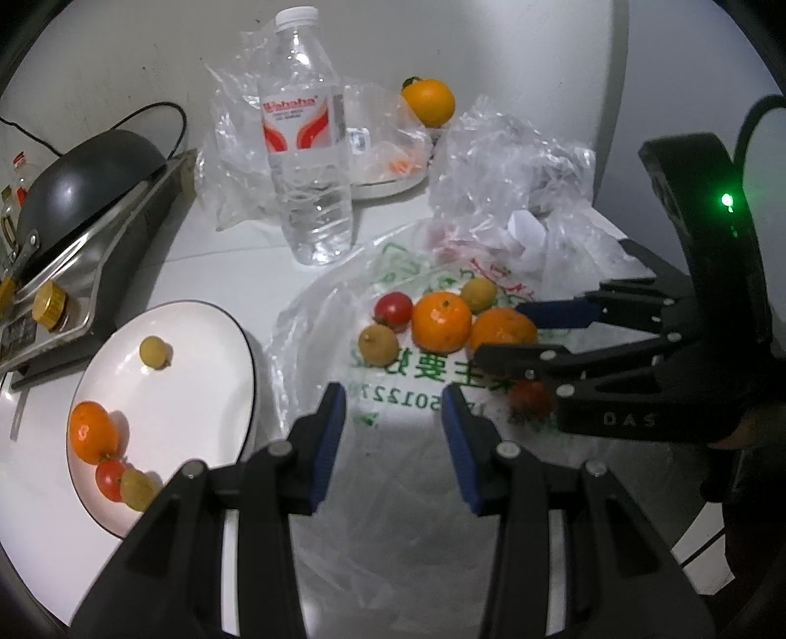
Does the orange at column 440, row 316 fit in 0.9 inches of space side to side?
no

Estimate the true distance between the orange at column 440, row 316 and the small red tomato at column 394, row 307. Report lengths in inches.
roughly 1.3 inches

